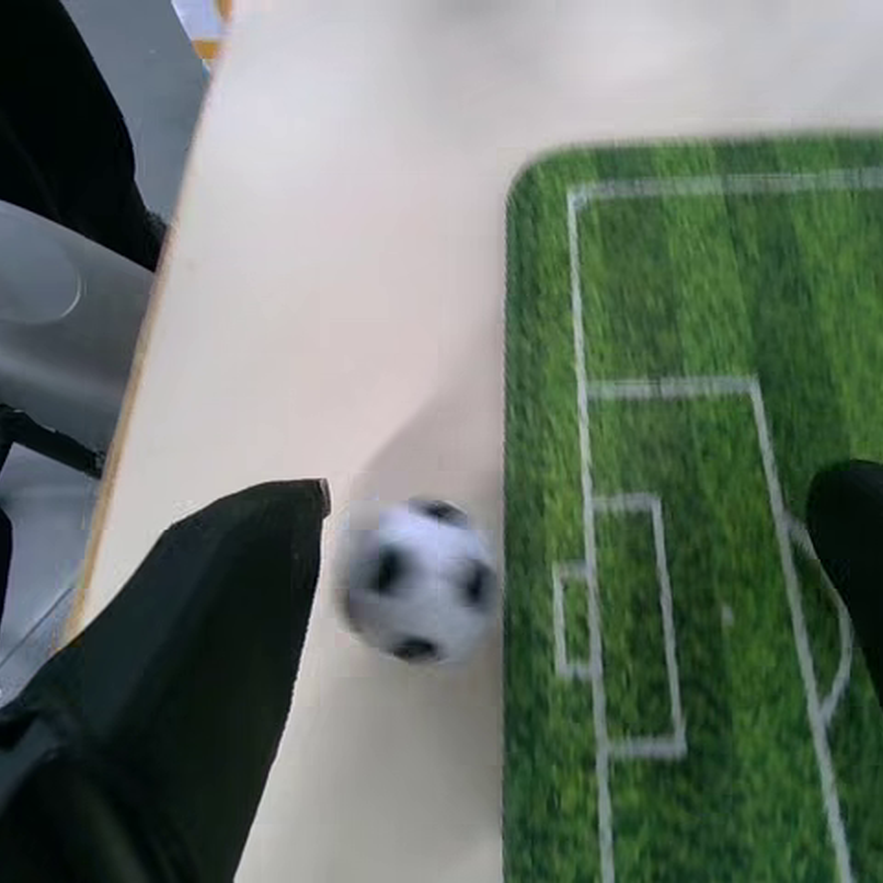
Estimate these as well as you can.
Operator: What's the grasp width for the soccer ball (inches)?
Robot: About 0.8 in
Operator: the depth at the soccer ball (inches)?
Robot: About 3.6 in
